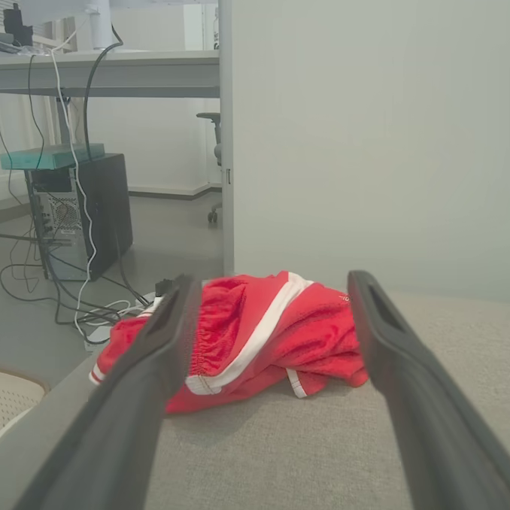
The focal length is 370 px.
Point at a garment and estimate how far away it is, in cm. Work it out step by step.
Location: (275, 320)
Edge pixels: (251, 277), (266, 387)
Apparent span = √((266 − 251)² + (387 − 277)²) = 111 px
True span ≈ 9.6 cm
Depth = focal length × true span / apparent span = 370 × 9.6 / 111 = 32.0 cm
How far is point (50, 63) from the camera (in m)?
0.864
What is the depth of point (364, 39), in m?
0.708
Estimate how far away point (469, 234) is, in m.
0.785
